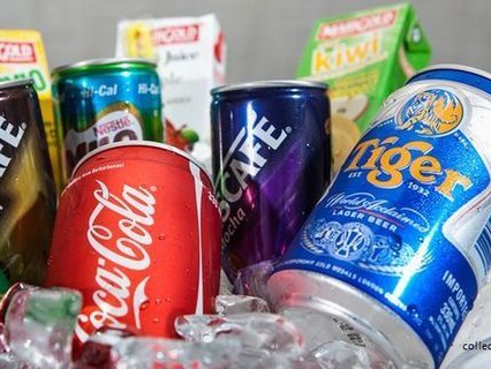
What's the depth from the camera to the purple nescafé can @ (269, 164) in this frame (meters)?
0.490 m
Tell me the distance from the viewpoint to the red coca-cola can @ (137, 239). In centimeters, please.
43.3 cm
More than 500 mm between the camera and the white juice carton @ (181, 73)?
yes
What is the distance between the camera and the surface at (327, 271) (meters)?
0.412 m
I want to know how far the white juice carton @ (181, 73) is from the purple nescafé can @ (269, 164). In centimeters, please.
23.5 cm
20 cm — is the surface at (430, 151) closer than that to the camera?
no
